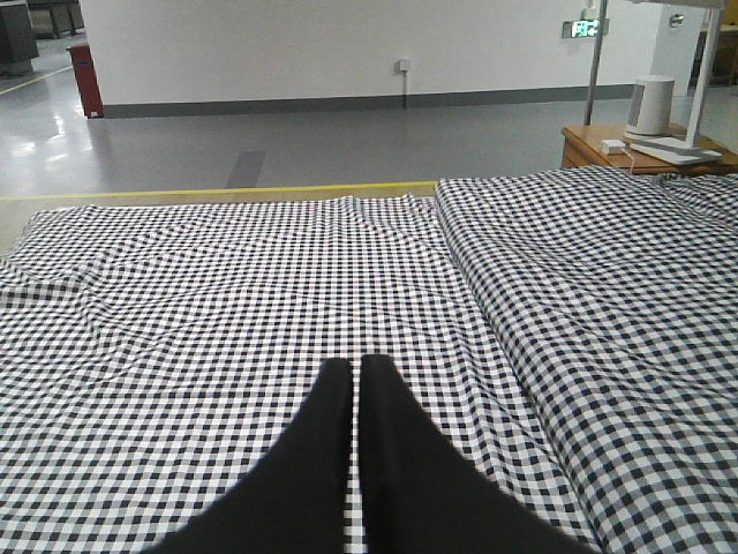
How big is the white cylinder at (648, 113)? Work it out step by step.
Real span ~ 18.4 cm
Opposite edges: (646, 135), (654, 76)
Span in pixels = sqrt((654 - 646)**2 + (135 - 76)**2) = 60 px
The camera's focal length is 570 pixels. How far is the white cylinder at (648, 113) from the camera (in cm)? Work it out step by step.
Depth = focal length * real span / span in pixels = 570 * 18.4 / 60 = 174.8 cm
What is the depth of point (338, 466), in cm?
7.8
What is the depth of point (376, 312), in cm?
99.5
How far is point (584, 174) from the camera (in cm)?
133.7
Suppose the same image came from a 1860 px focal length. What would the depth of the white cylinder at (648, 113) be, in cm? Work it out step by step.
Depth = focal length * real span / span in pixels = 1860 * 18.4 / 60 = 570.4 cm
